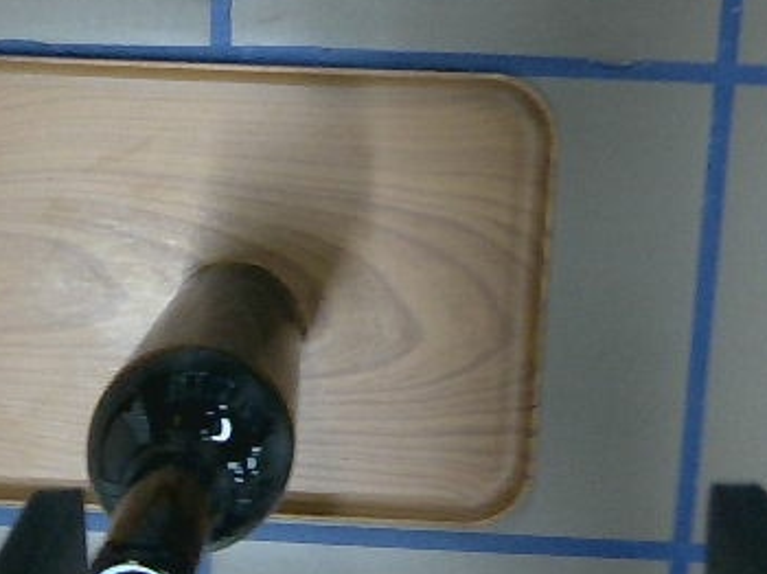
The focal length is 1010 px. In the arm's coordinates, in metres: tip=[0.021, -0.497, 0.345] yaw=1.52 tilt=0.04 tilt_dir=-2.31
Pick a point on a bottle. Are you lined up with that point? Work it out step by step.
Bottle: pixel (189, 454)
Going straight down, the gripper lands at: (357, 206)
Offset right in the image: about -0.056 m
Offset up in the image: about -0.055 m
Image right, in the arm's axes = (cos(yaw), sin(yaw)) = (cos(1.52), sin(1.52)) = (0.051, 0.999)
Image up, in the arm's axes = (-sin(yaw), cos(yaw)) = (-0.999, 0.051)
Move = offset right * image right + offset up * image up = -0.056 * (0.051, 0.999) + (-0.055) * (-0.999, 0.051) = (0.052, -0.059) m
New position = tip + move = (0.021, -0.497) + (0.052, -0.059) = (0.073, -0.556) m
Distance to move = sqrt(0.052^2 + (-0.059)^2) = 0.079 m
Lined up (within 0.02 m)? 0.079 >= 0.02, so no
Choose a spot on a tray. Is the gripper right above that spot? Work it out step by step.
Tray: pixel (77, 185)
Going straight down, the gripper lands at: (357, 206)
Offset right in the image: about -0.138 m
Offset up in the image: about 0.011 m
Image right, in the arm's axes = (cos(yaw), sin(yaw)) = (cos(1.52), sin(1.52)) = (0.051, 0.999)
Image up, in the arm's axes = (-sin(yaw), cos(yaw)) = (-0.999, 0.051)
Move = offset right * image right + offset up * image up = -0.138 * (0.051, 0.999) + 0.011 * (-0.999, 0.051) = (-0.018, -0.137) m
New position = tip + move = (0.021, -0.497) + (-0.018, -0.137) = (0.003, -0.634) m
Distance to move = sqrt((-0.018)^2 + (-0.137)^2) = 0.138 m
Lined up (within 0.02 m)? 0.138 >= 0.02, so no
